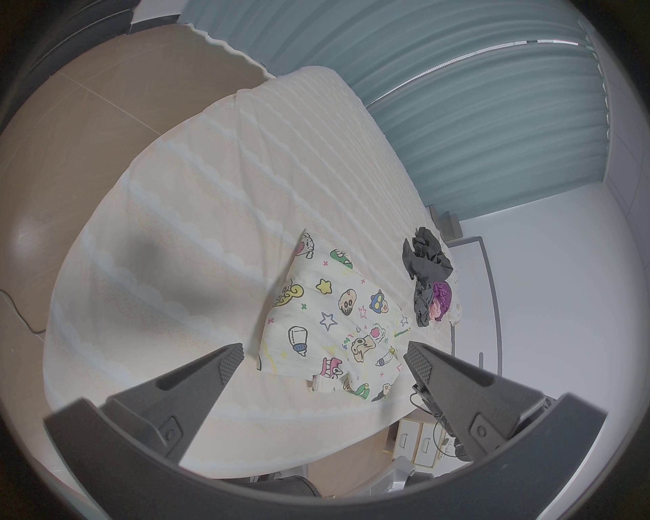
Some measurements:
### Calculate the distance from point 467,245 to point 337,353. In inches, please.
It's about 82.3 in.

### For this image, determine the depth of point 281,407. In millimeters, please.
That's 177 mm.

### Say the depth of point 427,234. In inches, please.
About 31.4 in from the camera.

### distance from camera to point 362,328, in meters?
0.267 m.

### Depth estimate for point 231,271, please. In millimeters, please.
Close to 186 mm.

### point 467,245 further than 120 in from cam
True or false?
false

